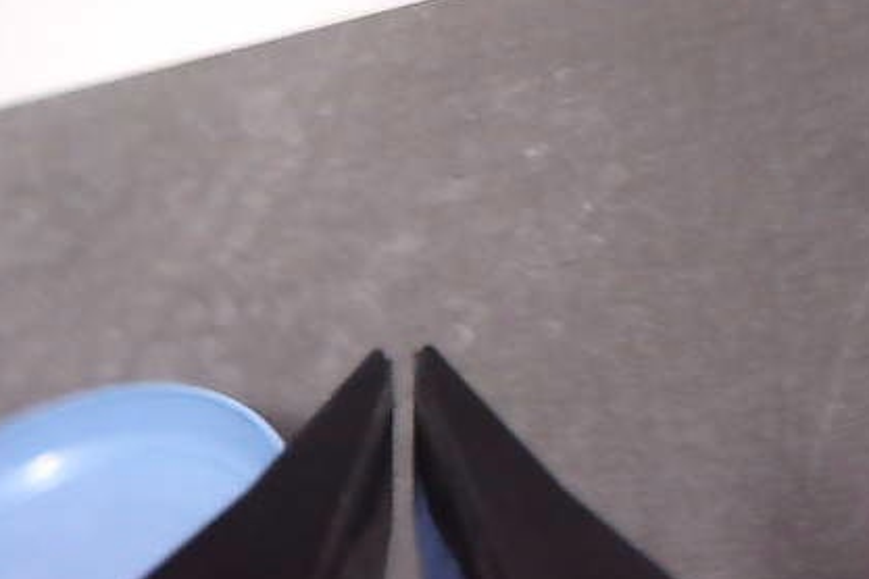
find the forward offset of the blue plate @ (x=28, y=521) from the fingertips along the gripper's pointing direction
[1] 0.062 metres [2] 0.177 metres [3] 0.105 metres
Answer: [2]
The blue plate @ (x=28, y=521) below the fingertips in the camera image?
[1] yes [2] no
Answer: [1]
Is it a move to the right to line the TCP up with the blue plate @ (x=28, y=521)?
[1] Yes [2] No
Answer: [2]
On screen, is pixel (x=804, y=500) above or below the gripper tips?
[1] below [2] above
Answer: [1]
